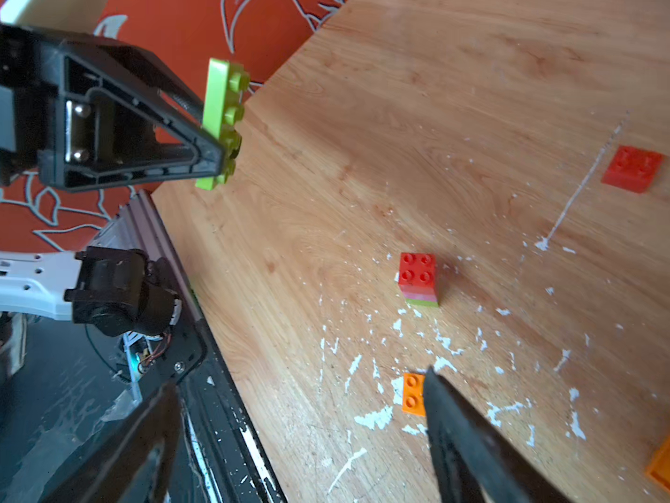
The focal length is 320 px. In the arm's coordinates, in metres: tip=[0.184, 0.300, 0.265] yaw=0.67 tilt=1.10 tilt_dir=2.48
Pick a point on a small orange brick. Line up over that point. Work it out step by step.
Small orange brick: at (413, 393)
Going straight down, the gripper lands at: (418, 425)
Error right in the picture ≈ 0.000 m
Error up in the picture ≈ 0.023 m
Picture right, in the arm's axes = (cos(yaw), sin(yaw)) = (cos(0.67), sin(0.67)) = (0.784, 0.621)
Picture up, in the arm's axes = (-sin(yaw), cos(yaw)) = (-0.621, 0.784)
Move = error right × picture right + error up × picture up = 0.000 × (0.784, 0.621) + 0.023 × (-0.621, 0.784) = (-0.014, 0.018) m
Target = tip + move = (0.184, 0.300) + (-0.014, 0.018) = (0.170, 0.318) m
Length of the move = √((-0.014)² + 0.018²) = 0.023 m
Lined up already (within 0.02 m)? 0.023 ≥ 0.02, so no
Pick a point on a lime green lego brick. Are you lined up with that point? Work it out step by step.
Lime green lego brick: at (223, 119)
Going straight down, the gripper lands at: (418, 425)
Error right in the picture ≈ -0.040 m
Error up in the picture ≈ 0.117 m
Picture right, in the arm's axes = (cos(yaw), sin(yaw)) = (cos(0.67), sin(0.67)) = (0.784, 0.621)
Picture up, in the arm's axes = (-sin(yaw), cos(yaw)) = (-0.621, 0.784)
Move = error right × picture right + error up × picture up = -0.040 × (0.784, 0.621) + 0.117 × (-0.621, 0.784) = (-0.104, 0.067) m
Target = tip + move = (0.184, 0.300) + (-0.104, 0.067) = (0.080, 0.367) m
Length of the move = √((-0.104)² + 0.067²) = 0.124 m
Lined up (within 0.02 m)? 0.124 ≥ 0.02, so no
